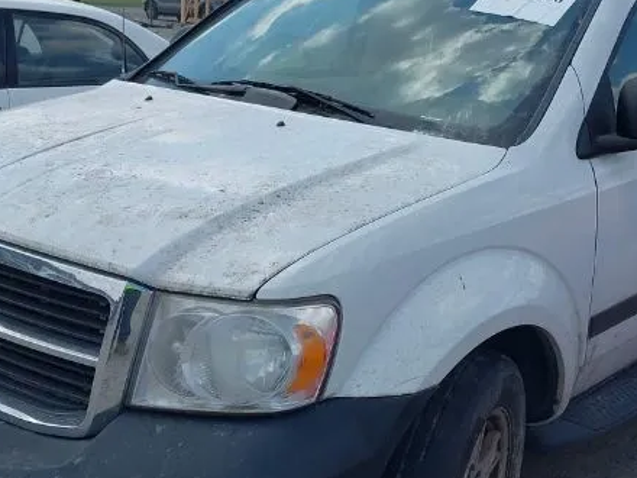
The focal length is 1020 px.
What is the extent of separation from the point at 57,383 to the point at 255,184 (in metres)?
0.68

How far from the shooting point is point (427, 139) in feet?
9.67

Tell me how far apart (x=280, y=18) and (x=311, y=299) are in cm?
191

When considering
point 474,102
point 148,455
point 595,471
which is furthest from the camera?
point 595,471

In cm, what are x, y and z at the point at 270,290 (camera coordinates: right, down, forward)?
(-10, 11, 220)

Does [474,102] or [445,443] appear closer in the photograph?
[445,443]

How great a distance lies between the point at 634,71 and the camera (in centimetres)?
341

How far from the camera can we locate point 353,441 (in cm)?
224

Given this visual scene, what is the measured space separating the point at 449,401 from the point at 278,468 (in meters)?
0.62

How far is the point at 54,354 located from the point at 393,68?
1.54 metres

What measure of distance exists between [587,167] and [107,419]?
64.4 inches

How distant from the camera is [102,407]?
227 centimetres

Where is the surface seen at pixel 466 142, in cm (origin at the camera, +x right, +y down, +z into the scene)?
(43, -28, 294)

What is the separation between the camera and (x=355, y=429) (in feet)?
7.40

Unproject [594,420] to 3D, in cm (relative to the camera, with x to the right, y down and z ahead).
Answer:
(90, 60, 329)

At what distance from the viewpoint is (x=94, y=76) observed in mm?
6654

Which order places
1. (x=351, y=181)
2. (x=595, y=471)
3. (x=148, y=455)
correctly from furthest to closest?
(x=595, y=471) → (x=351, y=181) → (x=148, y=455)

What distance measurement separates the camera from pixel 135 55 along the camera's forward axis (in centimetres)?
688

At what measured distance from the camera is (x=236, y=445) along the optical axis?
2159 millimetres

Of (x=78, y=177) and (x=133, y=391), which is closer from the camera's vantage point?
(x=133, y=391)

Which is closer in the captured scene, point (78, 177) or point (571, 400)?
point (78, 177)

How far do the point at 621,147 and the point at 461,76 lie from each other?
0.54 meters

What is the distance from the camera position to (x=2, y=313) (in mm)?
2483
